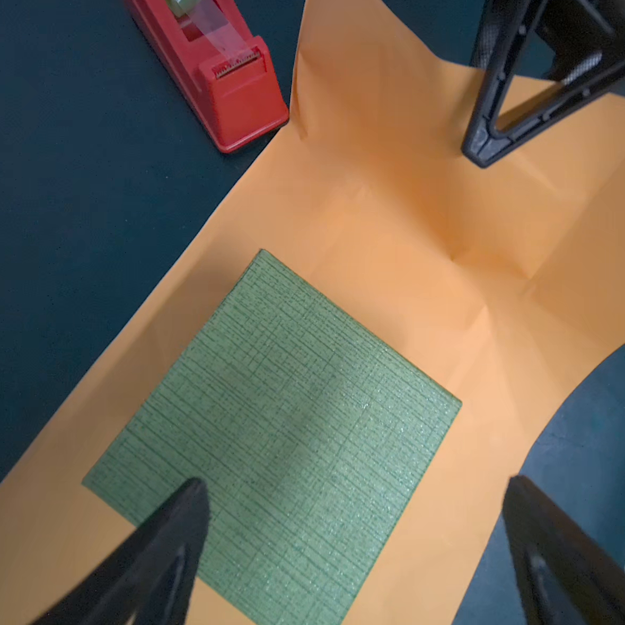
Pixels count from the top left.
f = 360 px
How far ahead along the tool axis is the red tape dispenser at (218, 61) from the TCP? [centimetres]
Looks like 19.8 cm.
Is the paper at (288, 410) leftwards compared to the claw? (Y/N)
Y
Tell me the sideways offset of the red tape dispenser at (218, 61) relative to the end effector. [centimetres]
Roughly 8.6 cm to the left for the red tape dispenser at (218, 61).
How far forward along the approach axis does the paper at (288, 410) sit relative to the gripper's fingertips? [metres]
0.070 m ahead.
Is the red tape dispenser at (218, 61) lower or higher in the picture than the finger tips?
In the picture, the red tape dispenser at (218, 61) appears higher than the finger tips.
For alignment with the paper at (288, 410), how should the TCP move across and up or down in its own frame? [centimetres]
In the gripper frame, pointing the fingers straight at the paper at (288, 410) calls for a shift of 3.3 cm to the left and 3.3 cm down.
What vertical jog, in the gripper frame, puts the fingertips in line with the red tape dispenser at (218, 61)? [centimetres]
The up/down offset of the red tape dispenser at (218, 61) from the tool axis, in the gripper frame, is 11.4 cm up.
